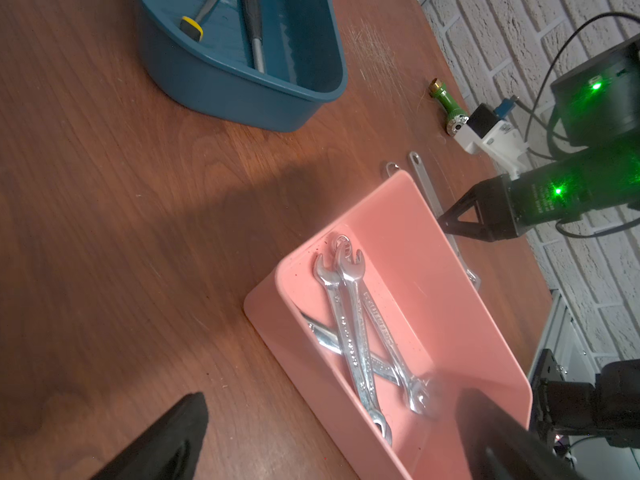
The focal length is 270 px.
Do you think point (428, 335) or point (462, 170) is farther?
point (462, 170)

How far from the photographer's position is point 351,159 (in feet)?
1.026

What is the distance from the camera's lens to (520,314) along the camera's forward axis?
1.492ft

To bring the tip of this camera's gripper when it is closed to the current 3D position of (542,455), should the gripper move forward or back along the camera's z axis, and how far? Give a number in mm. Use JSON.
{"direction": "back", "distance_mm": 36}

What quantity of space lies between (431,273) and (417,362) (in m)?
0.097

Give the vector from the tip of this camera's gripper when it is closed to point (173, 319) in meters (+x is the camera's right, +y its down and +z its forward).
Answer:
(-0.099, -0.004, 0.083)

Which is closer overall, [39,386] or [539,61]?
[39,386]

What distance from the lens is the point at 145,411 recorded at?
6.22 inches

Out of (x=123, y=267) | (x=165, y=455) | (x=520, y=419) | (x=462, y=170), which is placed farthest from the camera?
(x=462, y=170)

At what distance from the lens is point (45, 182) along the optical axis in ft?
0.539

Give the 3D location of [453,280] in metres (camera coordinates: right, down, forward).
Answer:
(0.124, 0.035, 0.239)

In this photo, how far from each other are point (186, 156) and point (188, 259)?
0.246ft

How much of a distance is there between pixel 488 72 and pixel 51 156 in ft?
2.453

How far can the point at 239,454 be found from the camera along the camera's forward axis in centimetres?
17.5

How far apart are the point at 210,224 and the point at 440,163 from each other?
37.5cm

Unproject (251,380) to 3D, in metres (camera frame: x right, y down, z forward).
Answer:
(-0.047, 0.092, 0.190)

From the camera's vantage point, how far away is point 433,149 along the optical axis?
43.0cm

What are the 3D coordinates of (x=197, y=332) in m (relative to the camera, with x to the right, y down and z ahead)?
(-0.080, 0.057, 0.182)

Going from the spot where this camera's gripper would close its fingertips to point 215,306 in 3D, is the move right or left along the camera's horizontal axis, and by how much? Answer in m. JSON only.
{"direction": "left", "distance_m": 0.078}

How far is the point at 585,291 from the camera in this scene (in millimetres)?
579

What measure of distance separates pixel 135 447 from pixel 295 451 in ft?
0.520

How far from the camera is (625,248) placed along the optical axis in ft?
1.665

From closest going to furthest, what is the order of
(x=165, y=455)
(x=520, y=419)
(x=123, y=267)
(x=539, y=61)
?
(x=165, y=455) → (x=123, y=267) → (x=520, y=419) → (x=539, y=61)

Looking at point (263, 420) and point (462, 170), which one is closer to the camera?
point (263, 420)

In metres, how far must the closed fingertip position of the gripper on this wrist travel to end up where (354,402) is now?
0.059

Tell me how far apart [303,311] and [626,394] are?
43.3cm

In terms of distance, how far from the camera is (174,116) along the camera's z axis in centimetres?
21.4
